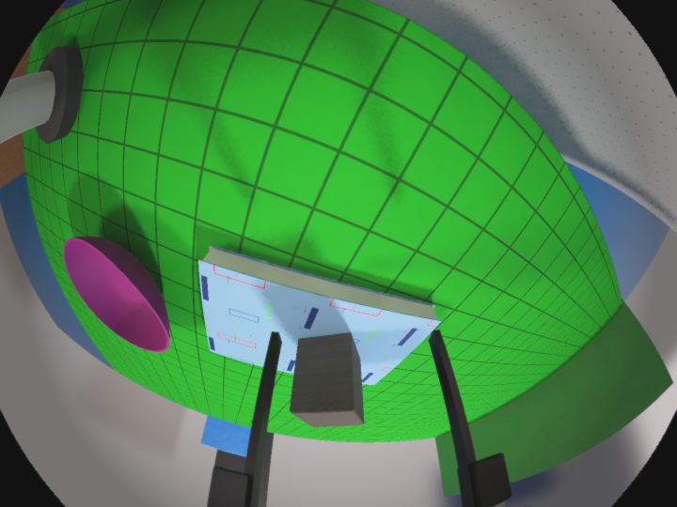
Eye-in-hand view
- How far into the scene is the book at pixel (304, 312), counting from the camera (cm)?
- 16.0 centimetres
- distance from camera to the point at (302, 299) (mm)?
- 153 millimetres
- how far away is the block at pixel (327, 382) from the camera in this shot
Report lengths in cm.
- 14.1 centimetres
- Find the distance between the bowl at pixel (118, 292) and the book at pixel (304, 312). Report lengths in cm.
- 22.6 centimetres
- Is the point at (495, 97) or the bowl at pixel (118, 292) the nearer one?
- The point at (495, 97)
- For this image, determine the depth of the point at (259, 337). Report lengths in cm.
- 18.1 centimetres
